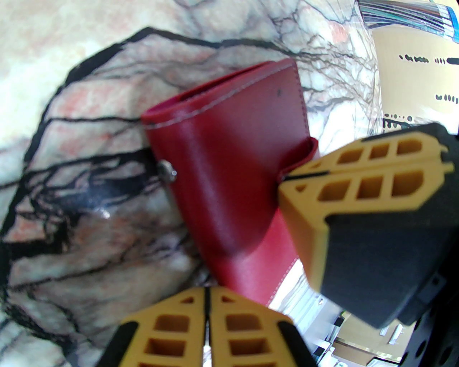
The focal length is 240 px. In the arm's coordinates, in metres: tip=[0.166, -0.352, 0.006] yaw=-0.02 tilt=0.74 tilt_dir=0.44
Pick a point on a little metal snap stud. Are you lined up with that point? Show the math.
Little metal snap stud: at (167, 172)
Where the gripper would land if lowered vertically: (194, 285)
Offset right in the image: about -0.018 m
Offset up in the image: about 0.052 m
Image right, in the arm's axes = (cos(yaw), sin(yaw)) = (cos(-0.02), sin(-0.02)) = (1.000, -0.020)
Image up, in the arm's axes = (-sin(yaw), cos(yaw)) = (0.020, 1.000)
Move = offset right * image right + offset up * image up = -0.018 * (1.000, -0.020) + 0.052 * (0.020, 1.000) = (-0.017, 0.052) m
Target = tip + move = (0.166, -0.352) + (-0.017, 0.052) = (0.149, -0.300) m
Length of the move = sqrt((-0.017)^2 + 0.052^2) = 0.055 m
Lined up (within 0.02 m)? 0.055 >= 0.02, so no
